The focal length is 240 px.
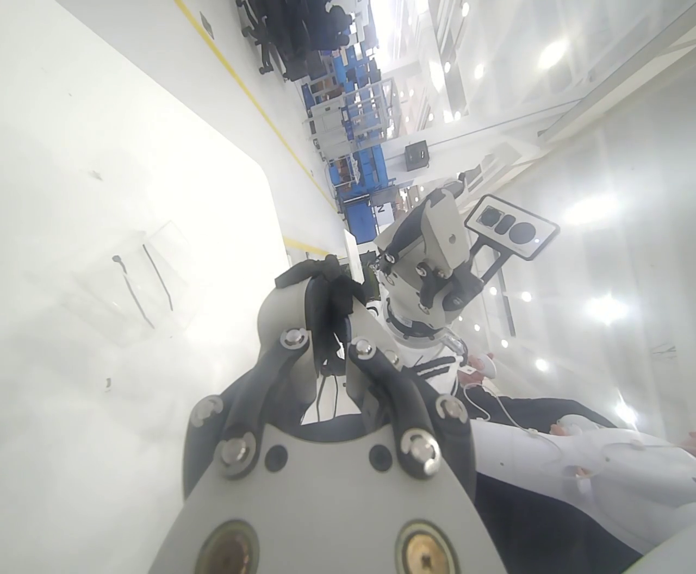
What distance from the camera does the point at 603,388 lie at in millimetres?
3863

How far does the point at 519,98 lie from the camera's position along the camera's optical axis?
4.160 meters

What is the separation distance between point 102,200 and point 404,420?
1.137ft

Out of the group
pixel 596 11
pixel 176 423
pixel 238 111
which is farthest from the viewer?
pixel 596 11

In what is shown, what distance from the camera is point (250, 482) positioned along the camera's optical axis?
0.056 m

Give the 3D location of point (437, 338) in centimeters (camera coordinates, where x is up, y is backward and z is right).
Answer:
(-5.5, -24.9, 10.6)

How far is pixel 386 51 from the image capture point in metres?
4.979

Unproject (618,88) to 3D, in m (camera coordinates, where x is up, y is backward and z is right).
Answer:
(2.535, -3.123, 3.663)

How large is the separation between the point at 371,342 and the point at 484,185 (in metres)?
6.271

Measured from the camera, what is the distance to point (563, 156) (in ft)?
13.137

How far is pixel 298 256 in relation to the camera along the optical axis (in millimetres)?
2879

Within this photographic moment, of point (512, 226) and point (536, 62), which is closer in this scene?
point (512, 226)

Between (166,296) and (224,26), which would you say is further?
(224,26)

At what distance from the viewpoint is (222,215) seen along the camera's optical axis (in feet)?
1.493

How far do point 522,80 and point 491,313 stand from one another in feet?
14.928

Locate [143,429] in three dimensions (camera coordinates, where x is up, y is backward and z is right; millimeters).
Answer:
(-144, -242, -191)

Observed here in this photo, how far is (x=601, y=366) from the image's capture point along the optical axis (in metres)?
3.866

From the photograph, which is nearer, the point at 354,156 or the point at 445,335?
the point at 445,335

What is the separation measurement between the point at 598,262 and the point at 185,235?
17.792ft

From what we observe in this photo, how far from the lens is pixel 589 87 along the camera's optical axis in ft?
11.283

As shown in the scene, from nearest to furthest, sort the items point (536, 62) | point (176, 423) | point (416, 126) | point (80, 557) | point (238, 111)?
1. point (80, 557)
2. point (176, 423)
3. point (238, 111)
4. point (536, 62)
5. point (416, 126)

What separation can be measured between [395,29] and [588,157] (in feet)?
14.033

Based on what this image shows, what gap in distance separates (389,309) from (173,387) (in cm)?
26.6
